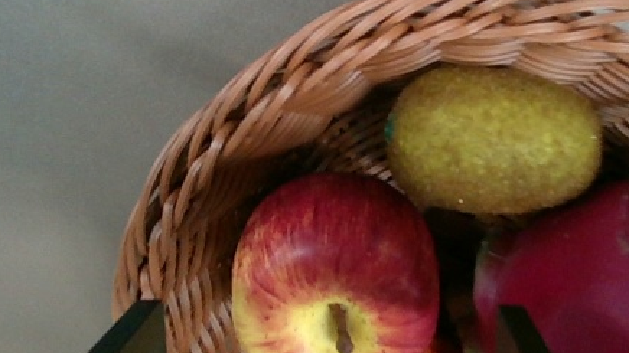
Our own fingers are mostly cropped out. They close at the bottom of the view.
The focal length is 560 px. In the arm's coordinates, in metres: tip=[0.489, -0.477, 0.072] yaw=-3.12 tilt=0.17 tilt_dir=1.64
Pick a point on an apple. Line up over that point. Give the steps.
Apple: pixel (335, 286)
Going straight down, the gripper lands at: (332, 324)
Offset right in the image ~ 0.001 m
Offset up in the image ~ 0.016 m
Image right, in the arm's axes = (cos(yaw), sin(yaw)) = (cos(-3.12), sin(-3.12)) = (-1.000, -0.022)
Image up, in the arm's axes = (-sin(yaw), cos(yaw)) = (0.022, -1.000)
Move = offset right * image right + offset up * image up = 0.001 * (-1.000, -0.022) + 0.016 * (0.022, -1.000) = (-0.001, -0.016) m
New position = tip + move = (0.489, -0.477) + (-0.001, -0.016) = (0.488, -0.493) m
Length of the move = sqrt((-0.001)**2 + (-0.016)**2) = 0.016 m
Already lined up (within 0.02 m)? 0.016 < 0.02, so yes
